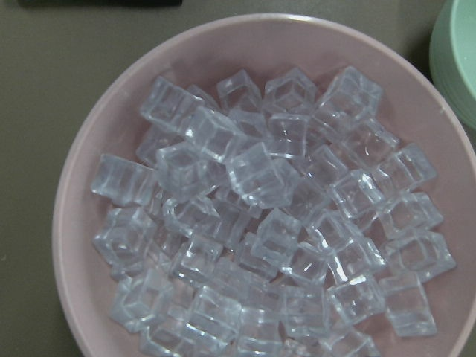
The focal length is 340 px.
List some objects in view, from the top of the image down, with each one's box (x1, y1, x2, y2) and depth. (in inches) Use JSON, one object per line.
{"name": "mint green bowl", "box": [430, 0, 476, 129], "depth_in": 8.3}
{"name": "pink bowl", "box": [53, 14, 476, 357], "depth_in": 6.9}
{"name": "clear plastic ice cube", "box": [262, 68, 317, 115], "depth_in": 7.8}
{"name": "clear plastic ice cube", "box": [216, 69, 261, 113], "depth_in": 7.8}
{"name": "clear plastic ice cube", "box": [140, 77, 205, 136], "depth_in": 6.8}
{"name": "clear plastic ice cube", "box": [185, 107, 248, 163], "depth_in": 6.9}
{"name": "clear plastic ice cube", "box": [267, 113, 309, 158], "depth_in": 7.8}
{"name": "clear plastic ice cube", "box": [338, 118, 399, 169], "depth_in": 7.6}
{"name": "clear plastic ice cube", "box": [372, 143, 437, 198], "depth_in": 7.5}
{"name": "clear plastic ice cube", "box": [91, 154, 157, 207], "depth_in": 6.8}
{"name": "clear plastic ice cube", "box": [328, 170, 385, 219], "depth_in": 7.8}
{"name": "clear plastic ice cube", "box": [93, 207, 157, 280], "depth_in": 6.9}
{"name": "clear plastic ice cube", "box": [251, 209, 302, 267], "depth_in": 7.8}
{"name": "clear plastic ice cube", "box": [380, 229, 456, 283], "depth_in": 7.2}
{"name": "clear plastic ice cube", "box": [234, 232, 277, 281], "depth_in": 7.8}
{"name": "clear plastic ice cube", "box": [170, 236, 222, 287], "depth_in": 7.5}
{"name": "clear plastic ice cube", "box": [109, 268, 173, 333], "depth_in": 7.0}
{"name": "clear plastic ice cube", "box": [379, 272, 437, 337], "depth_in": 7.0}
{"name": "clear plastic ice cube", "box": [327, 273, 385, 325], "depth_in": 7.4}
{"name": "clear plastic ice cube", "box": [280, 286, 329, 338], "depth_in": 7.5}

